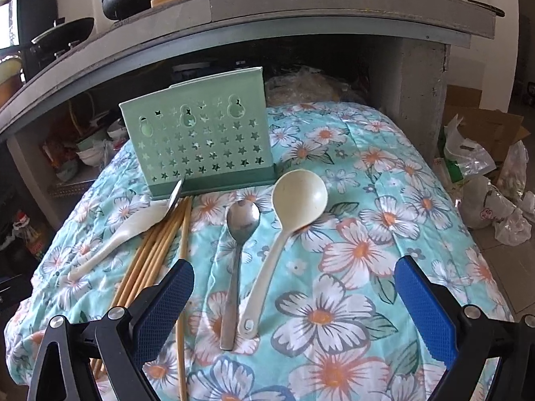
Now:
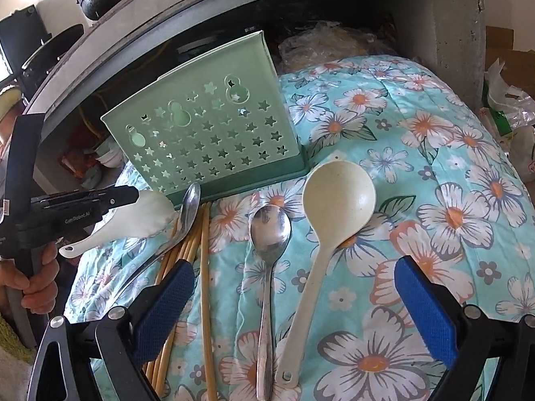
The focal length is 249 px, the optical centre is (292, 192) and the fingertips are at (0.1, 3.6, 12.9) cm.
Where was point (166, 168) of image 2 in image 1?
[163, 160]
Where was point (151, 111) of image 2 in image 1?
[165, 109]
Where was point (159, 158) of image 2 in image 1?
[160, 150]
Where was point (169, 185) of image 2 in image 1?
[161, 175]
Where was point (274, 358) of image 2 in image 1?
[238, 313]
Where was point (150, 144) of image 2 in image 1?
[155, 136]
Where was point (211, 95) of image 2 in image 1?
[216, 107]
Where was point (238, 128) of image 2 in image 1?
[229, 137]
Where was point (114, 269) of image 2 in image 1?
[94, 241]
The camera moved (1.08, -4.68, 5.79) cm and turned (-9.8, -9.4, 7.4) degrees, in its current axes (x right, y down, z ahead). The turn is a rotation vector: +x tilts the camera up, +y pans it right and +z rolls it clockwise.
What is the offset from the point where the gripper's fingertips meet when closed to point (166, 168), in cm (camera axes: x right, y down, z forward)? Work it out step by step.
In image 1: (163, 160)
Lens distortion: too large to triangulate
Estimated depth: about 24.7 cm
Right of the camera: about -13.9 cm
Down from the camera: about -2.6 cm
From the fingertips = (right, down, depth) - fingertips = (-13.9, -2.6, 24.7) - (0.1, 3.6, 12.9) = (-14.0, -6.2, 11.8) cm
Between the fingers? no
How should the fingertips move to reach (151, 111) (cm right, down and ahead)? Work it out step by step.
In image 1: (165, 109)
Lens distortion: large, but it mostly cancels out here
Corrected for the turn = (165, 109) rotated by (9.8, 9.4, -7.4) degrees = (194, 81)
Disparity in x = 194 - 151 = 43 px
Pixels from centre = 194 - 292 = -98 px
Depth = (focal length * move right - pixels from centre * move ahead) / disparity = (249 * 1.08 - (-98) * 5.79) / 43 = (268.92 - (-567.42)) / 43 = 836.34 / 43 = 19.4 cm
Right of the camera: about -13.0 cm
Down from the camera: about -7.5 cm
From the fingertips = (right, down, depth) - fingertips = (-13.0, -7.5, 19.4) - (0.1, 3.6, 12.9) = (-13.1, -11.1, 6.5) cm
Between the fingers? no
